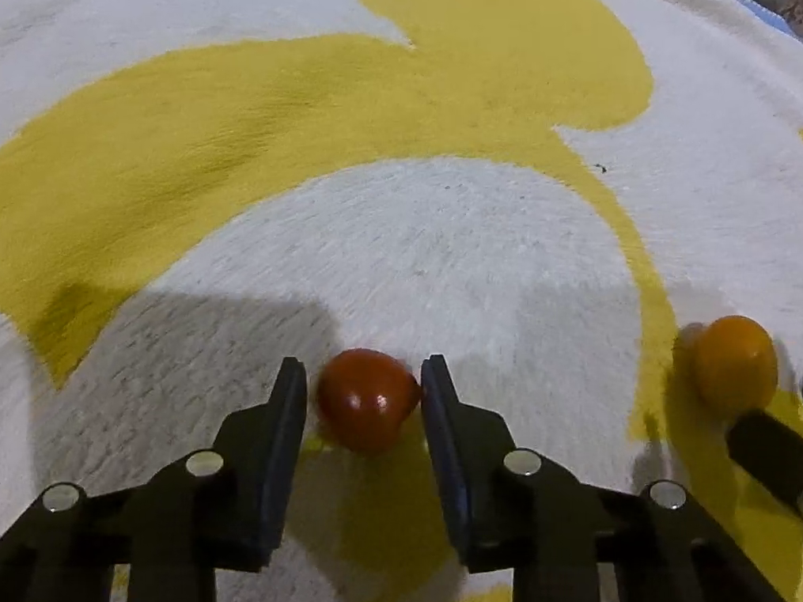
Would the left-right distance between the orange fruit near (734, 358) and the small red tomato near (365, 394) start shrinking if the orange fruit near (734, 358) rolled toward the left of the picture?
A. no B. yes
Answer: B.
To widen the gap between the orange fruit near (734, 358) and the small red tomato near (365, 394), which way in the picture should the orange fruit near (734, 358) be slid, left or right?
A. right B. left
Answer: A.
